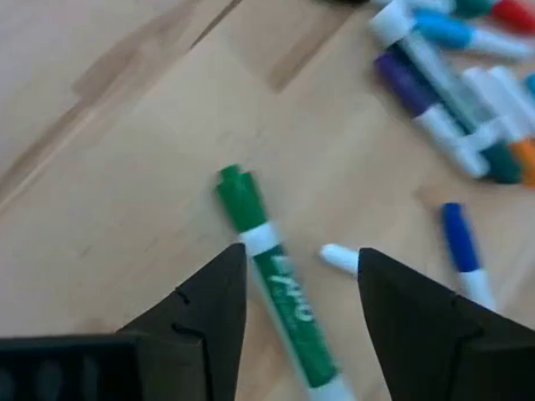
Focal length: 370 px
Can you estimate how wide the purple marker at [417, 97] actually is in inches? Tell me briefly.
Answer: It measures about 0.6 in.
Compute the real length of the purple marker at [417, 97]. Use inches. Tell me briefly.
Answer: Approximately 3.3 in.
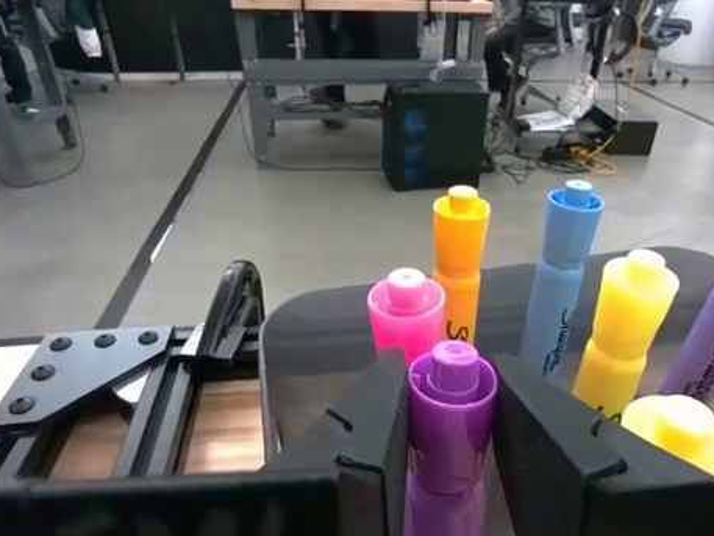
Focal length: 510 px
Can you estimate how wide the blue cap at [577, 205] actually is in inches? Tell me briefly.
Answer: It measures about 0.7 in.
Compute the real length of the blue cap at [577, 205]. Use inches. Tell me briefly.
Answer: Approximately 1.2 in.
